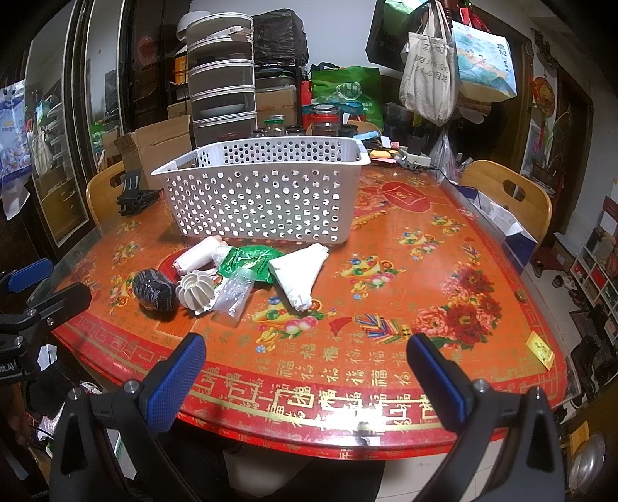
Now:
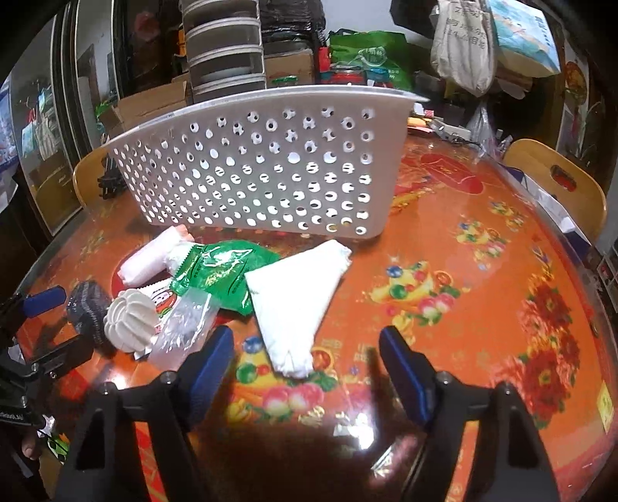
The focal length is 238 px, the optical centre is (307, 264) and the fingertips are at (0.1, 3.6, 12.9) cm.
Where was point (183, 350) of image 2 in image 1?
[236, 301]
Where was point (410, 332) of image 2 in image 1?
[365, 291]
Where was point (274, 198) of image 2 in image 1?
[281, 219]
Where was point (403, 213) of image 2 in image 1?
[363, 228]
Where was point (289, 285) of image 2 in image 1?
[294, 266]
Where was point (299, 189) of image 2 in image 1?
[298, 214]
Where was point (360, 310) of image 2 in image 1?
[334, 281]
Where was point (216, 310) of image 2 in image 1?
[253, 281]
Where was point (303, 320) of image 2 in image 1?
[304, 281]
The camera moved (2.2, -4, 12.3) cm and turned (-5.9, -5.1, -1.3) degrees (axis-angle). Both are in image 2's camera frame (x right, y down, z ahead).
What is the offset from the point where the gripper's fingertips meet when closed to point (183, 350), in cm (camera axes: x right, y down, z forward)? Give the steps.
In image 1: (236, 301)
Lens distortion: too large to triangulate
Depth ≈ 12.0 cm
Right of the camera ≈ -7.3 cm
Down from the camera ≈ 5.0 cm
Offset = (right, down, depth) - fingertips = (-7.3, 5.0, 12.0) - (0.1, 3.6, 12.9) = (-7.4, 1.4, -0.9) cm
Is that point where the fingertips would close? no
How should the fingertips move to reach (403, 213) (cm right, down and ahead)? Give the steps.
In image 1: (363, 228)
Lens distortion: too large to triangulate
Depth ≈ 24.1 cm
Right of the camera ≈ 10.5 cm
Down from the camera ≈ -5.6 cm
Offset = (right, down, depth) - fingertips = (10.5, -5.6, 24.1) - (0.1, 3.6, 12.9) = (10.4, -9.2, 11.2) cm
Is that point where the fingertips would close? no
